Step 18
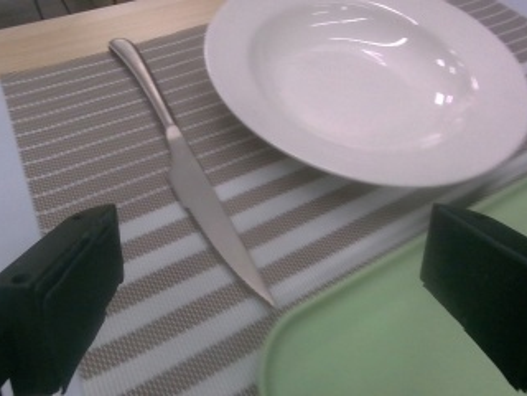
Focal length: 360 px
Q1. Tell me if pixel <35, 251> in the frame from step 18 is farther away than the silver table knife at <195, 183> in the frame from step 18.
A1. no

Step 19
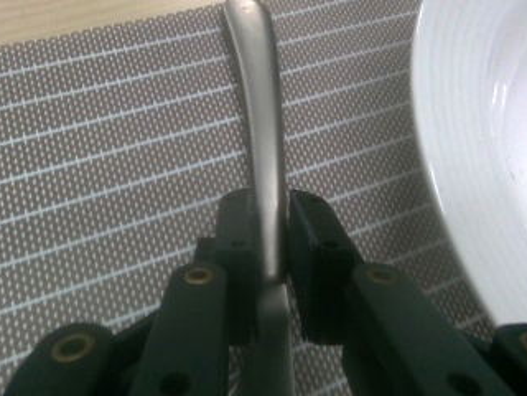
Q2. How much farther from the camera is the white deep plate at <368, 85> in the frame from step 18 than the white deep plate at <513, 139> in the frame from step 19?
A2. 14.5 cm

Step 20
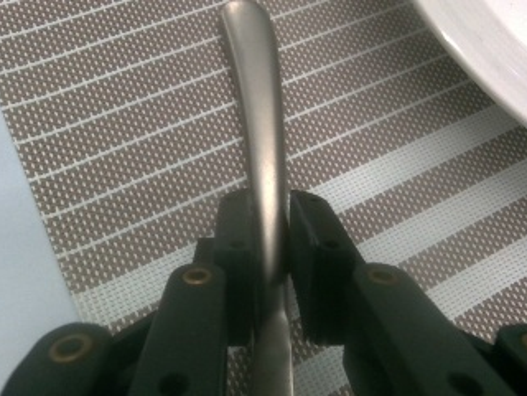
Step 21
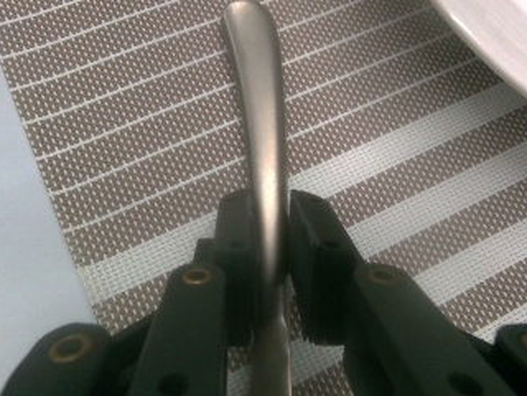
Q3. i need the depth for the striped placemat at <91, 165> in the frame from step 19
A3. 10.9 cm

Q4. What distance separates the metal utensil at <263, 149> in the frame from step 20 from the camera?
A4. 10.3 cm

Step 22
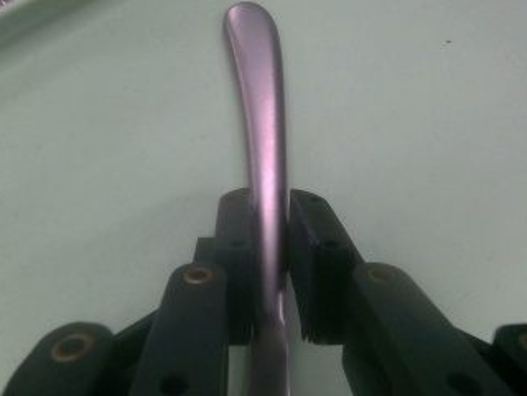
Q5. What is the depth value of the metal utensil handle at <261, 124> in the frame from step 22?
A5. 10.7 cm

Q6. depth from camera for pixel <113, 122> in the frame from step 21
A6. 11.2 cm

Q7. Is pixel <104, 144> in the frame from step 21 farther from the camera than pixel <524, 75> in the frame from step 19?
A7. no

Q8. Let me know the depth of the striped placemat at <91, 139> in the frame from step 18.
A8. 21.8 cm

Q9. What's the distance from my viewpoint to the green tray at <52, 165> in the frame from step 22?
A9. 10.4 cm

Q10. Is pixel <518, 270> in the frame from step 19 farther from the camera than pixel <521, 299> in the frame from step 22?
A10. no

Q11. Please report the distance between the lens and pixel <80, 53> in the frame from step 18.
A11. 28.3 cm

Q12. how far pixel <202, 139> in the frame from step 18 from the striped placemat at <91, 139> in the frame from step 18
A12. 7.0 cm

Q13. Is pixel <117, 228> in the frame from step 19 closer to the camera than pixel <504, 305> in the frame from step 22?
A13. yes

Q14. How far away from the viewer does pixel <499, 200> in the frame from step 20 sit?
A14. 12.7 cm

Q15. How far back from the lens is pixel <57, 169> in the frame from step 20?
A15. 10.5 cm

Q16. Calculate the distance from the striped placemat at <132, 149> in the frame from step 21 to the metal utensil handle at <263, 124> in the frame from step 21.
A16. 4.3 cm

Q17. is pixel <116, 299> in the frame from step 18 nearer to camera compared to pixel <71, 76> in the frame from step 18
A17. yes

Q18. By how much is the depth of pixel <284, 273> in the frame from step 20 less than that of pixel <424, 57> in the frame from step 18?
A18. 18.5 cm

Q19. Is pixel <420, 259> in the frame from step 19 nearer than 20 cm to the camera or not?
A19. yes

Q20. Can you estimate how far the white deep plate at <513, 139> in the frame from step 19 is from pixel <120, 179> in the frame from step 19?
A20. 13.1 cm

